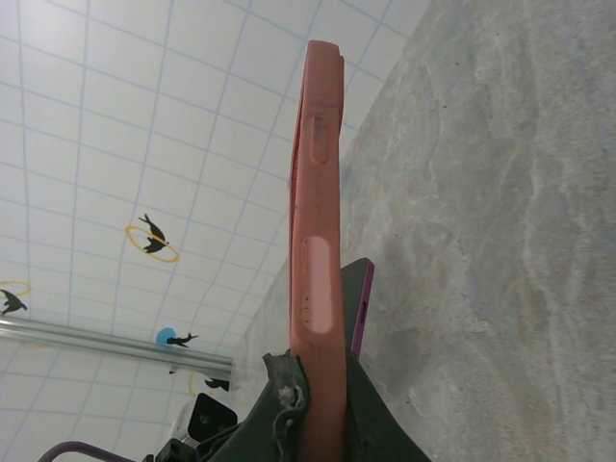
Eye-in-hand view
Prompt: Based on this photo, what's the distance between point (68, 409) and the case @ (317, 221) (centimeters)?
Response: 90.0 centimeters

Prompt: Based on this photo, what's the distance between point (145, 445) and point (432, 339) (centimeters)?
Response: 74.4 centimeters

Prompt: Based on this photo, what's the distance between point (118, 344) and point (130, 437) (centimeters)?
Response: 20.2 centimeters

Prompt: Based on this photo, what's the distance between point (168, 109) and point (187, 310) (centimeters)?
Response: 45.7 centimeters

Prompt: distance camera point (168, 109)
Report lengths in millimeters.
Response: 529 millimeters

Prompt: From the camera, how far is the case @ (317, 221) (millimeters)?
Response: 86 millimeters

